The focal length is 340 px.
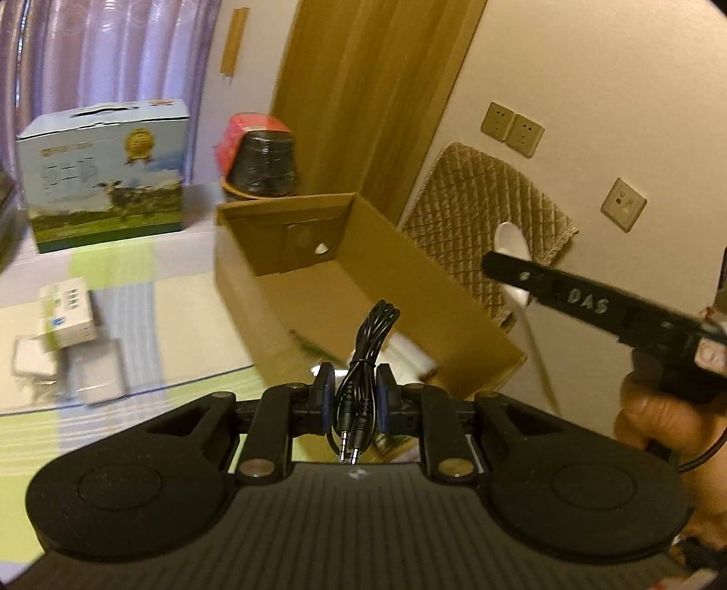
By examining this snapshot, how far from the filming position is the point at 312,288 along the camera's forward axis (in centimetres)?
50.6

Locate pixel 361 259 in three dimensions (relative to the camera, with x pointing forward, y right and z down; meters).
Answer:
(0.518, 0.005, -0.046)

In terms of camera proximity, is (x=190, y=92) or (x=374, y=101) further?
(x=190, y=92)

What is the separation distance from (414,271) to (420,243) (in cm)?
51.9

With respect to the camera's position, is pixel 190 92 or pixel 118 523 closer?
pixel 118 523

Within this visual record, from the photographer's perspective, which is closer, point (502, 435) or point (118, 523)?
point (118, 523)

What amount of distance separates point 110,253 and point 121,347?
188 millimetres

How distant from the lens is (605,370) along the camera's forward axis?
63.3cm

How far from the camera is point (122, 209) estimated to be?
42.1cm

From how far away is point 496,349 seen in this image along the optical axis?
1.163 feet

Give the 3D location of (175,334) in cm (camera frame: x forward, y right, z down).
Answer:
(37.3, -22.4, 5.5)

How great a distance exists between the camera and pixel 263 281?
484 millimetres

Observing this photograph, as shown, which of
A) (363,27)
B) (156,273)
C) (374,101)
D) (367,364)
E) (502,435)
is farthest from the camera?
(374,101)

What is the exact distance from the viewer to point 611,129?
51.4 centimetres

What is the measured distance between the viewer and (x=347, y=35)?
0.567m

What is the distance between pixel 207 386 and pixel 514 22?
101.5 cm

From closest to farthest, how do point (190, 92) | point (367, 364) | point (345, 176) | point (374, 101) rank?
point (367, 364) < point (374, 101) < point (345, 176) < point (190, 92)

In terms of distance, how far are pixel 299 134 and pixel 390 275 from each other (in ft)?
1.394

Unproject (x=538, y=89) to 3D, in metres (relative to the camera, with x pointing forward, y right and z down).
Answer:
(0.625, 0.432, -0.480)

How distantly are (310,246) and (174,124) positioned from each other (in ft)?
0.911

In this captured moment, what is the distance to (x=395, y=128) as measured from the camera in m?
0.823

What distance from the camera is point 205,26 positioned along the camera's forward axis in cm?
90.2

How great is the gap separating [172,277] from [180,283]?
2.0 centimetres
